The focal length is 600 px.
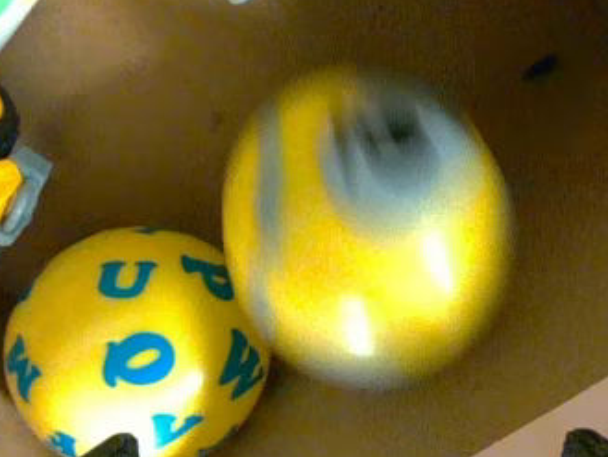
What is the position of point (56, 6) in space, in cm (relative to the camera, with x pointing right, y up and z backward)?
(-5.7, 5.1, -14.6)

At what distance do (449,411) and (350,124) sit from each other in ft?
0.20

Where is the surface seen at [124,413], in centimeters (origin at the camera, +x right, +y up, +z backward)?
(-4.1, -4.2, -14.0)

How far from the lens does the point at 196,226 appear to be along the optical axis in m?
0.18

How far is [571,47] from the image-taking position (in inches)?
6.17

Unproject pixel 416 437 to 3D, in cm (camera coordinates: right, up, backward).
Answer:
(2.4, -4.4, -12.3)

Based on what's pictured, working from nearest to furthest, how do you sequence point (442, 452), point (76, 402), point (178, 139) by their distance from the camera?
point (442, 452), point (76, 402), point (178, 139)

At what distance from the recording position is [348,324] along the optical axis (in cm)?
12.1

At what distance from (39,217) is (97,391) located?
0.211ft

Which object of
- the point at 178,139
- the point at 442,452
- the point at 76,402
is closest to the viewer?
the point at 442,452

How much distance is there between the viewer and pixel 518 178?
0.486 ft

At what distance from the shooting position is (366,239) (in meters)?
0.12

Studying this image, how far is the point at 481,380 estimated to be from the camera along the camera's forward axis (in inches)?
4.73

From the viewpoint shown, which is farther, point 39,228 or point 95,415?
point 39,228

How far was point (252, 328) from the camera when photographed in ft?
0.50

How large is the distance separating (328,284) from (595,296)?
0.05 m

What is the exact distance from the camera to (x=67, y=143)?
0.549ft

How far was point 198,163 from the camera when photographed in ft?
0.57

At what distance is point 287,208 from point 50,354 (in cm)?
6.7

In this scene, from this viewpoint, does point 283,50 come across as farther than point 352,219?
Yes

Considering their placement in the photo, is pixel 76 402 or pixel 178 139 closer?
pixel 76 402

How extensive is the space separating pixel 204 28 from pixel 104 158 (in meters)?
0.05

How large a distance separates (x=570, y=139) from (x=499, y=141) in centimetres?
2.2
